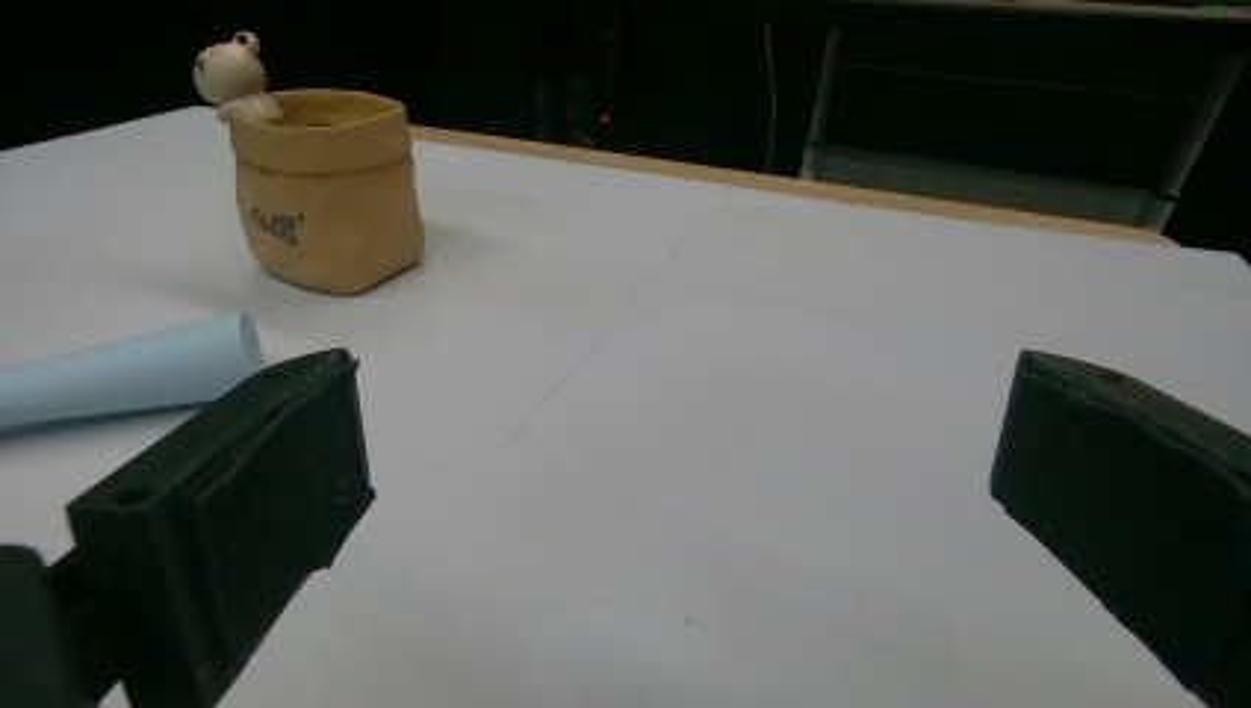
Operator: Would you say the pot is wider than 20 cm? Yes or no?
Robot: No.
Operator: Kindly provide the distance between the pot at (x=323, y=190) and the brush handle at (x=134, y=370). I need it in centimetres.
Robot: 10 cm.
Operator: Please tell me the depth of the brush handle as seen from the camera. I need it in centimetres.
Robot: 21 cm.
